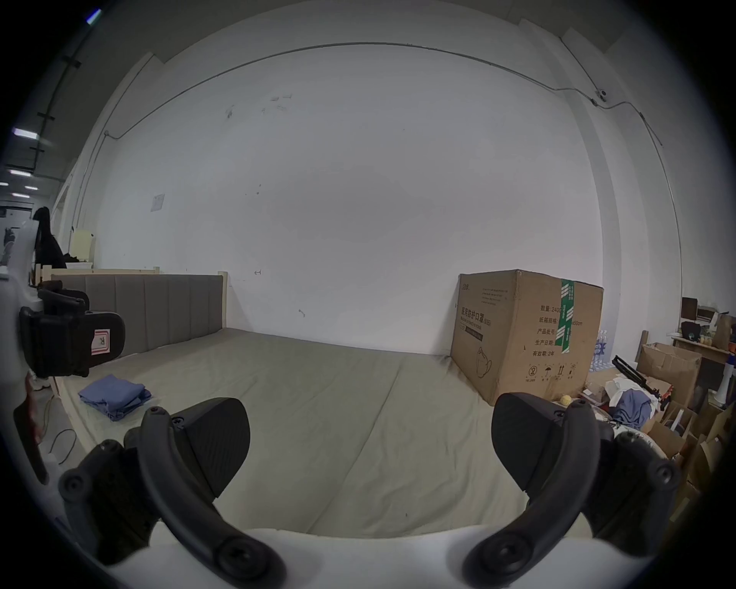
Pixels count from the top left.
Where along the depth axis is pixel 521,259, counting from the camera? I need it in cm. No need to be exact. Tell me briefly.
From where the picture was taken, pixel 521,259 is about 122 cm away.
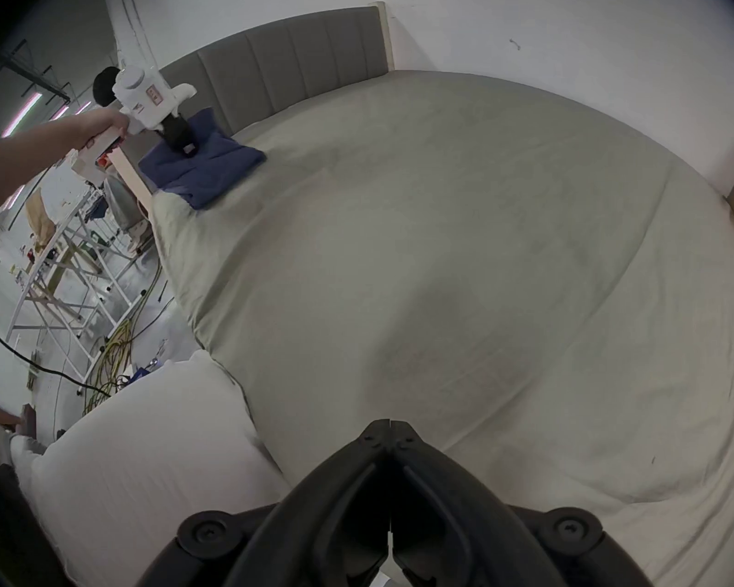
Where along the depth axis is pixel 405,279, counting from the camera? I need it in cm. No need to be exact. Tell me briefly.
From where the picture was taken, pixel 405,279 is about 23 cm away.
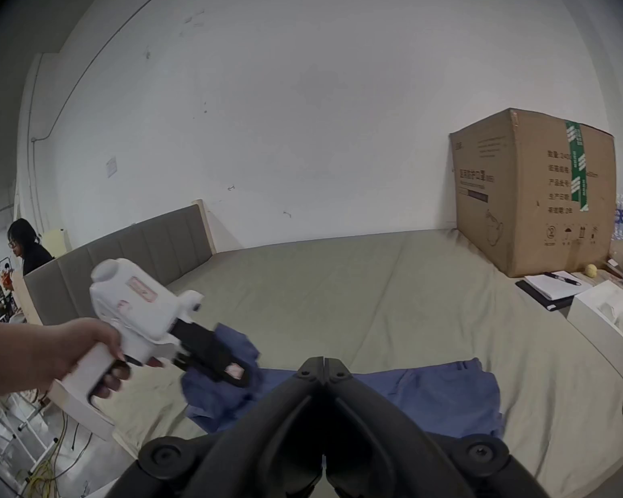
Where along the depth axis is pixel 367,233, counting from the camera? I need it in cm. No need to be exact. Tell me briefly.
From where the picture was taken, pixel 367,233 is about 124 cm away.
